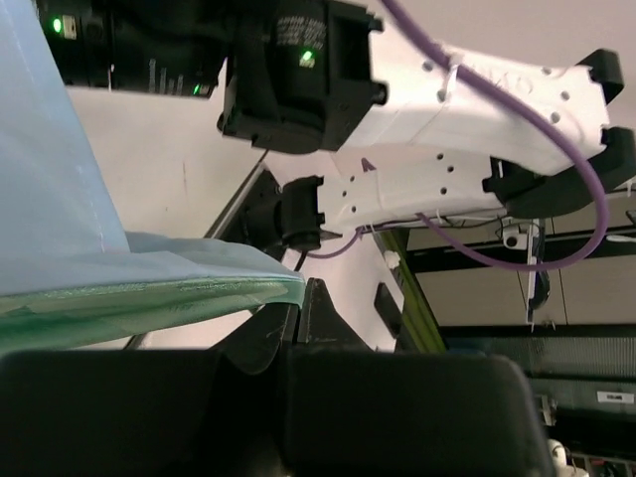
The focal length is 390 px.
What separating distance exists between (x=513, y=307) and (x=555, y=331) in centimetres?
47.1

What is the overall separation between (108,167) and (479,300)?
3565mm

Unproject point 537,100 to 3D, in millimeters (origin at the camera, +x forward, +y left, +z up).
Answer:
(250, -142, 91)

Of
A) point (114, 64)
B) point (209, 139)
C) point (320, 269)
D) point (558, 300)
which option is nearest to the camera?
point (114, 64)

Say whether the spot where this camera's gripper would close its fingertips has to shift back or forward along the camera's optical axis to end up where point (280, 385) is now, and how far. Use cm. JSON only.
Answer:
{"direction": "back", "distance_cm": 10.7}

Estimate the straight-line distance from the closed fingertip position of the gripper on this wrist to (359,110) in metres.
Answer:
0.114

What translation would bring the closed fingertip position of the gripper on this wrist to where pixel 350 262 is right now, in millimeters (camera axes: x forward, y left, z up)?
(686, -75, -27)

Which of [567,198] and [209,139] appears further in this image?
[209,139]

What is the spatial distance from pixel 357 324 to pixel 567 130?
62.7 centimetres

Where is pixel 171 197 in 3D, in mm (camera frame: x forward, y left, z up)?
(460, 173, 53)

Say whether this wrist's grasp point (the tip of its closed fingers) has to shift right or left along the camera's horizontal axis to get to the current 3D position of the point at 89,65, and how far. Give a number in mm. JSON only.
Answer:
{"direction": "left", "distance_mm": 98}

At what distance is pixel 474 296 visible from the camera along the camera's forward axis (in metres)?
3.492

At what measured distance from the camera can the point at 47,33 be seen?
0.531 ft

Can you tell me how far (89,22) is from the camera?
0.165 m

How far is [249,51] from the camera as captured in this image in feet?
0.599

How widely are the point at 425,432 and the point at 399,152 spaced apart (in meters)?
0.764

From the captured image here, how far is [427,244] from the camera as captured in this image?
3.524m

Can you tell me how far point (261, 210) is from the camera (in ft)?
1.757

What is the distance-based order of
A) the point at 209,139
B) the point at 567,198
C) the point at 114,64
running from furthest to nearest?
the point at 209,139, the point at 567,198, the point at 114,64

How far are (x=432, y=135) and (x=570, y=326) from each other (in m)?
3.889

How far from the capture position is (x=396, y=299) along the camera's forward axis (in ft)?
3.353

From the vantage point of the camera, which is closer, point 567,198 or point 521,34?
point 567,198

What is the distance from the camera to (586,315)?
3.297 metres

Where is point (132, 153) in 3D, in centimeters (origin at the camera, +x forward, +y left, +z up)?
(42.4, 20.3, 9.7)

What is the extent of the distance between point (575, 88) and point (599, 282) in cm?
361.3

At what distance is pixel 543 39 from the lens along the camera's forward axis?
1.816ft

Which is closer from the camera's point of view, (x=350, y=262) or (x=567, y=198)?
(x=567, y=198)
